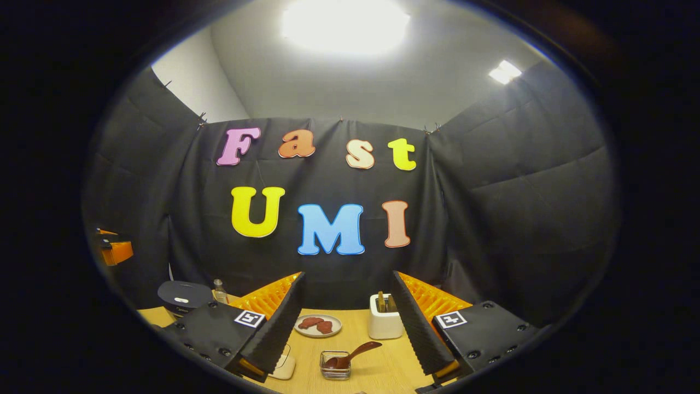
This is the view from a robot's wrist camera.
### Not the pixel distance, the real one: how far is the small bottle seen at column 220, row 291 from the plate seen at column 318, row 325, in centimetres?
~46 cm

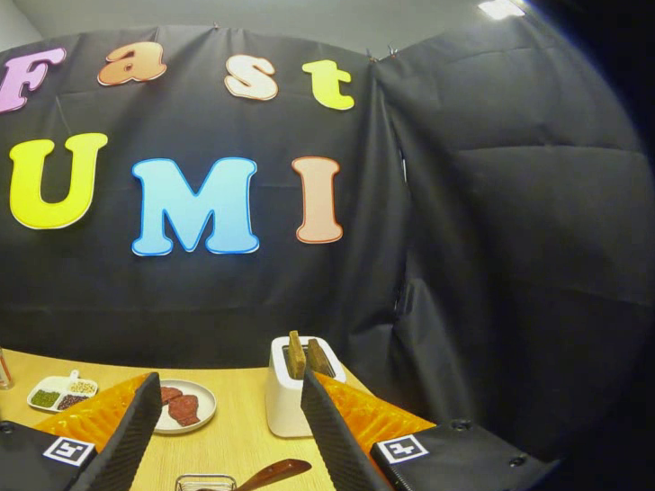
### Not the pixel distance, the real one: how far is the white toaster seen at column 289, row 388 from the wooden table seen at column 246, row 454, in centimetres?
~17 cm

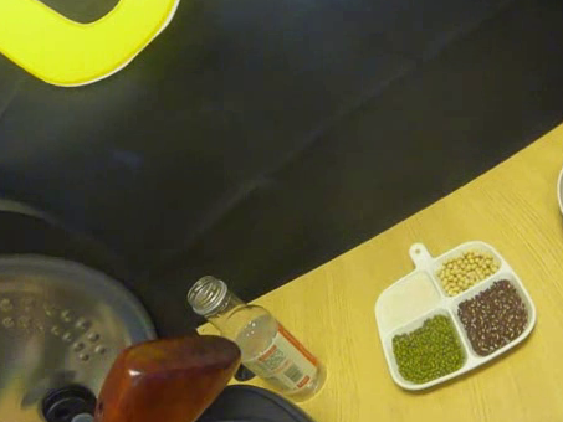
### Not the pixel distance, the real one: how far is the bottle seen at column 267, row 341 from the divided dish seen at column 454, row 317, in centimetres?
~20 cm

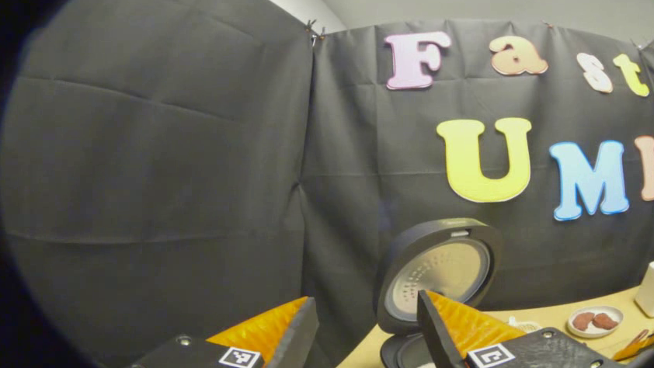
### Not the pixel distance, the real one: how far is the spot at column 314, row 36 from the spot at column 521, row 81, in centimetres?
~114 cm

